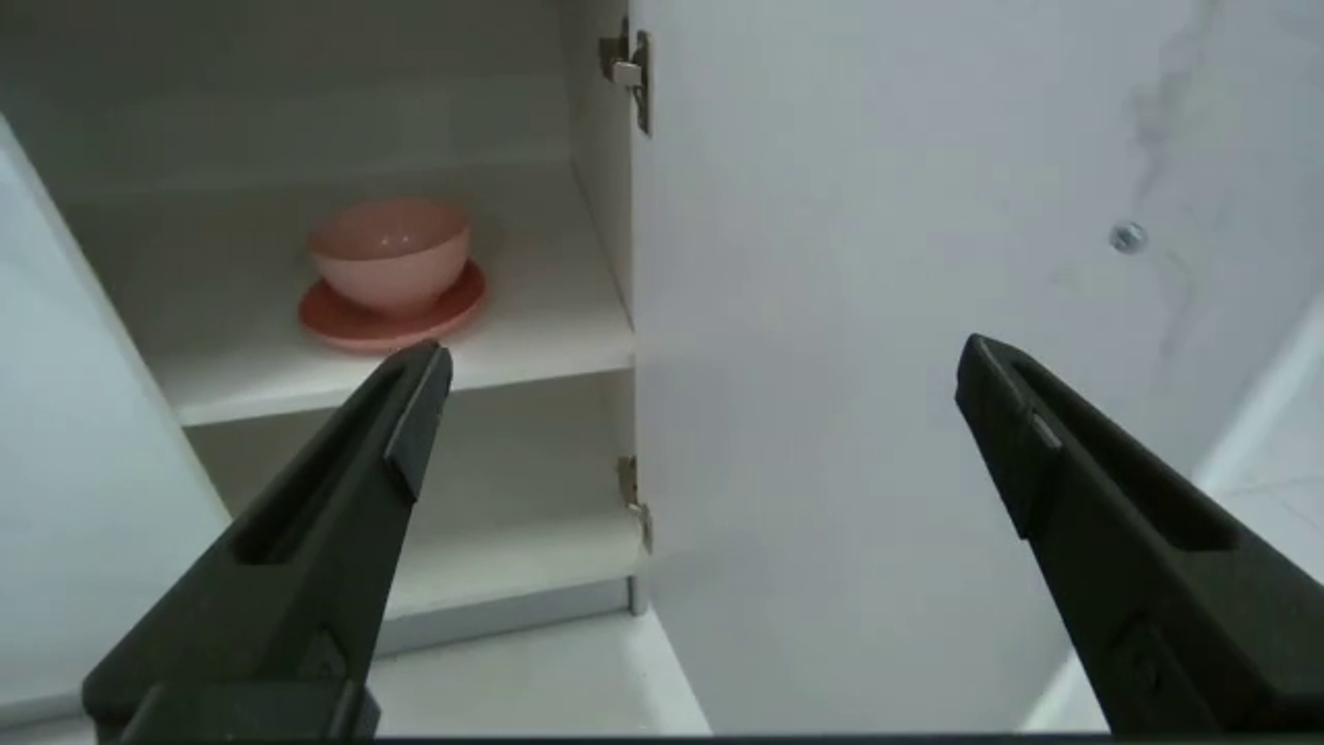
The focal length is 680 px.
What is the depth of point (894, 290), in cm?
23.9
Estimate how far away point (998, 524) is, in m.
0.217
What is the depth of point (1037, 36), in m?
0.165
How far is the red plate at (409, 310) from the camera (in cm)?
57.2
